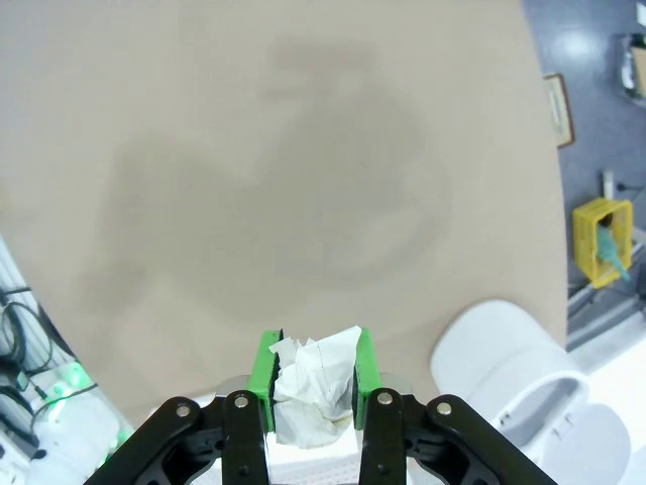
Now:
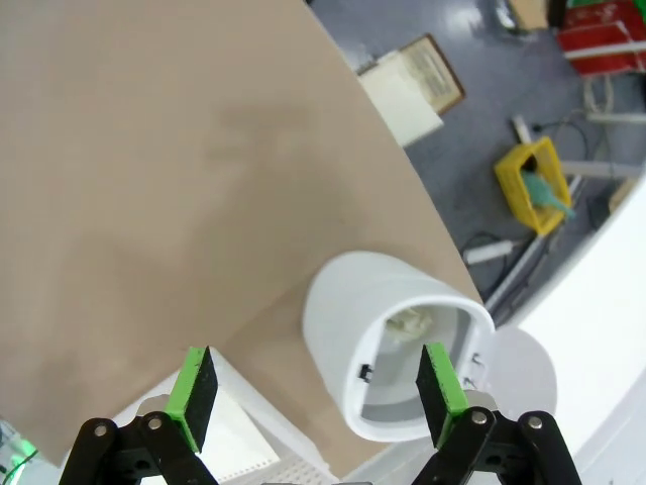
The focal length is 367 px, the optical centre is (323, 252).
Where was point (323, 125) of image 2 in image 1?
[521, 188]
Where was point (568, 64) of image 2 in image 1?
out of view
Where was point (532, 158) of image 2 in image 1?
[610, 215]
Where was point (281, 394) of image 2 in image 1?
hidden
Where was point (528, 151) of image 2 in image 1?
[610, 208]
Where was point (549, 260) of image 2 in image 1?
[590, 309]
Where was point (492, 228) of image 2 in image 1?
hidden
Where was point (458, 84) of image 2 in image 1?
[571, 128]
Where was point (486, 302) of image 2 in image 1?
hidden
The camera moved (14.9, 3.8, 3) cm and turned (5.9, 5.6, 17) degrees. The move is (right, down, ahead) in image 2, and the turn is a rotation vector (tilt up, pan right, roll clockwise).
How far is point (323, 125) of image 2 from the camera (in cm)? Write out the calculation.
Match in image 1: (521, 188)
Lens distortion: too large to triangulate
Estimated depth ≈ 33.5 cm
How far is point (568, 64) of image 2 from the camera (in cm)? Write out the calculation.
Match in image 1: out of view, so can't triangulate
Estimated depth ≈ 147.0 cm
